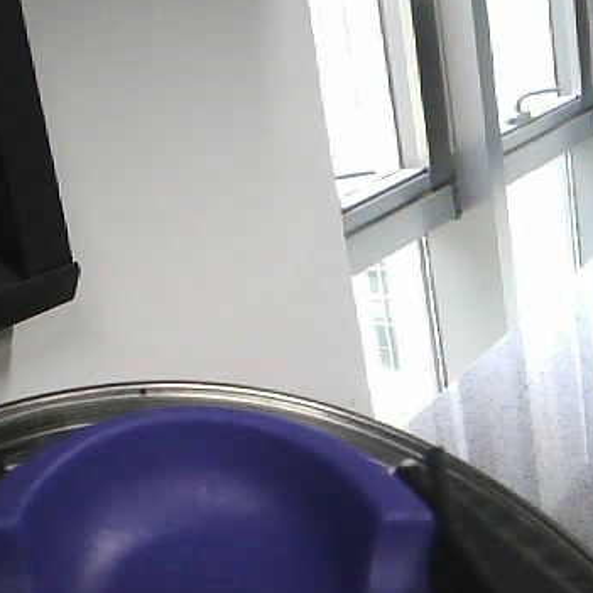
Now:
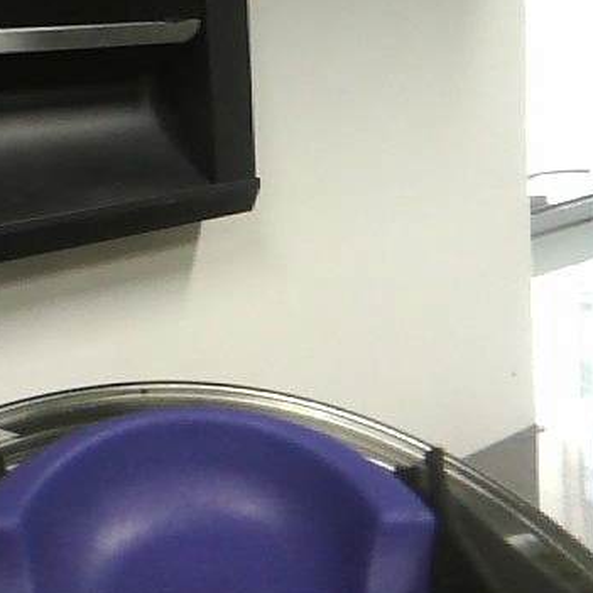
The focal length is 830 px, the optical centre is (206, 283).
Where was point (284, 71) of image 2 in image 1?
[83, 129]
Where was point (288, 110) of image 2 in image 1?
[93, 171]
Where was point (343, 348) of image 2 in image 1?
hidden
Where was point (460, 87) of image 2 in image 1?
[264, 121]
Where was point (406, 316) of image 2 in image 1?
[246, 368]
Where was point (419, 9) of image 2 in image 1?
[214, 45]
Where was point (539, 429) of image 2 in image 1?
hidden
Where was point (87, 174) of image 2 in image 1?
out of view
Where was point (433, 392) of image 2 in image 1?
hidden
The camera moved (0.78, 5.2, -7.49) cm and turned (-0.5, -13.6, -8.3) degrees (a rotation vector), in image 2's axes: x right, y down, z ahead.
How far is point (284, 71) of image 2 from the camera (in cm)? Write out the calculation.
Match in image 1: (83, 129)
Lens distortion: small
Without the rotation = (83, 129) rotated by (0.5, 13.6, 8.3) degrees = (304, 120)
Parallax in y = 120 - 71 = 49 px
Pixels from centre = 120 - 283 = -163 px
Depth = (focal length * move down - pixels from centre * move ahead) / parallax = (830 * 5.2 - (-163) * (-7.49)) / 49 = (4316 - 1220.87) / 49 = 3095.13 / 49 = 63.2 cm
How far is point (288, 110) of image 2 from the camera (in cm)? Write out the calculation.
Match in image 1: (93, 171)
Lens distortion: small
Without the rotation = (93, 171) rotated by (0.5, 13.6, 8.3) degrees = (308, 163)
Parallax in y = 163 - 110 = 53 px
Pixels from centre = 163 - 283 = -120 px
Depth = (focal length * move down - pixels from centre * move ahead) / parallax = (830 * 5.2 - (-120) * (-7.49)) / 53 = (4316 - 898.8) / 53 = 3417.2 / 53 = 64.5 cm
